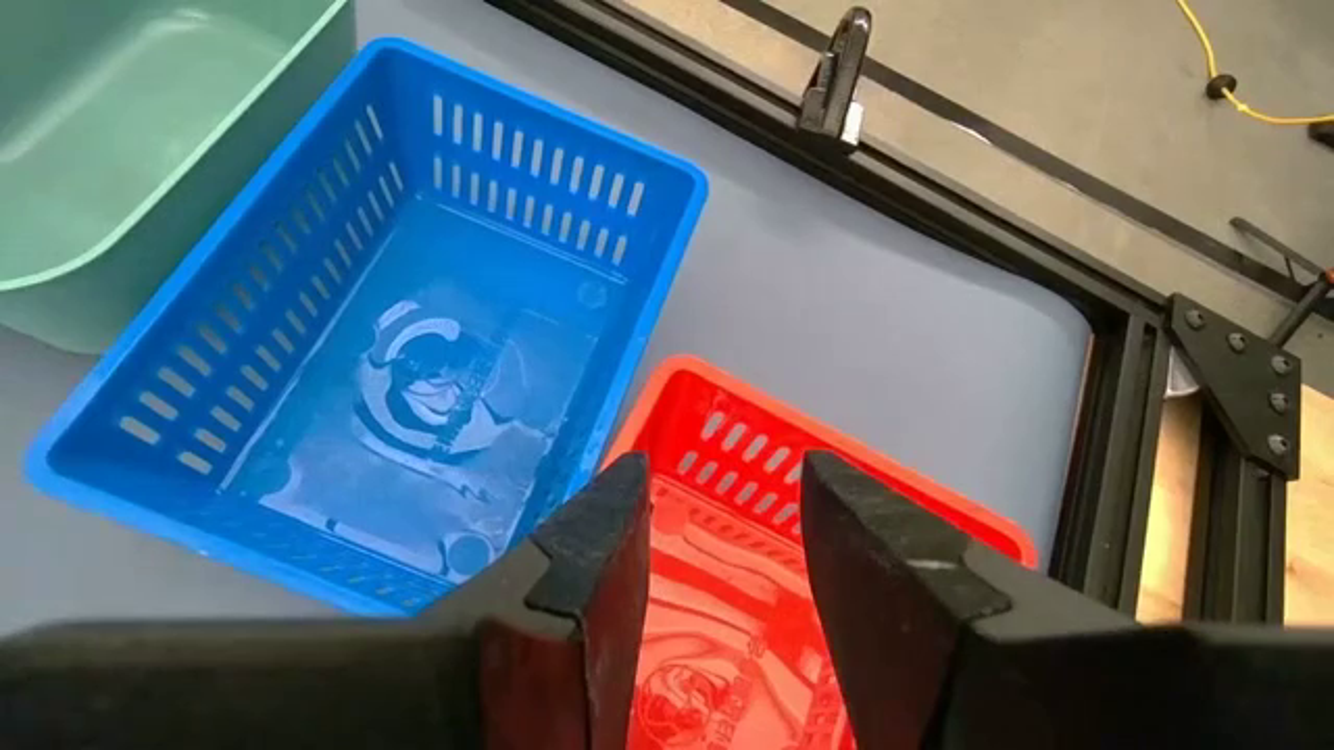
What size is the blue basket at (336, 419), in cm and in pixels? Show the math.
Actual span ≈ 11.2 cm
Opposite edges: (191, 252), (607, 429)
Span in pixels = √((607 − 191)² + (429 − 252)²) = 452 px
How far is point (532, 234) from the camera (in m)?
0.248
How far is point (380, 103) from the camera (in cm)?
21.1
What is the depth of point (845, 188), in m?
0.294
